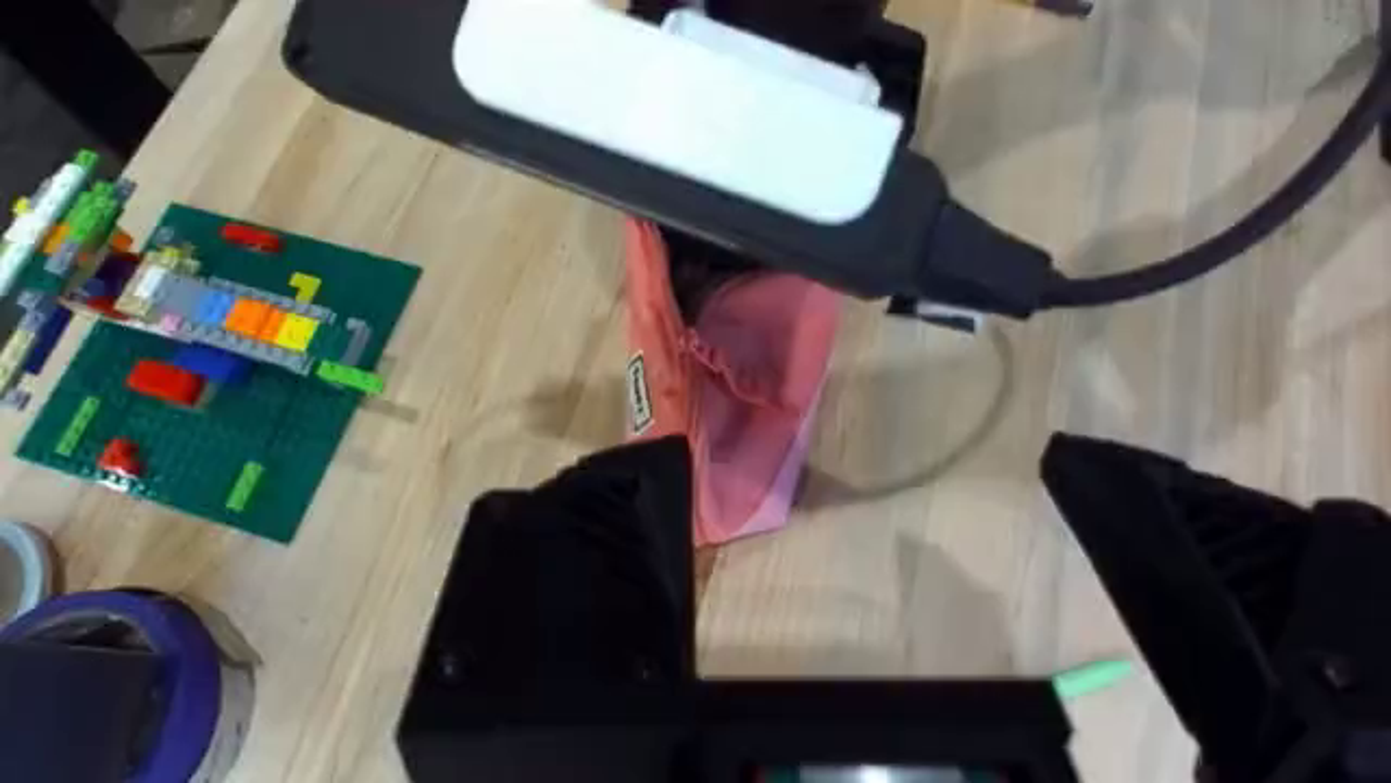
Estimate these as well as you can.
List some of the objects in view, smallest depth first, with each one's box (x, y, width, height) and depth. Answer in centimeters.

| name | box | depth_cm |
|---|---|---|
| blue tape roll | [0, 592, 222, 191] | 32.6 |
| pink fabric pouch | [626, 220, 215, 326] | 32.7 |
| green marker | [1052, 659, 83, 44] | 34.8 |
| red lego brick | [98, 437, 43, 41] | 39.3 |
| red lego brick | [126, 359, 78, 48] | 39.6 |
| colorful lego structure | [0, 152, 419, 390] | 39.7 |
| green lego baseplate | [17, 204, 402, 338] | 40.2 |
| red lego brick | [222, 224, 61, 28] | 44.0 |

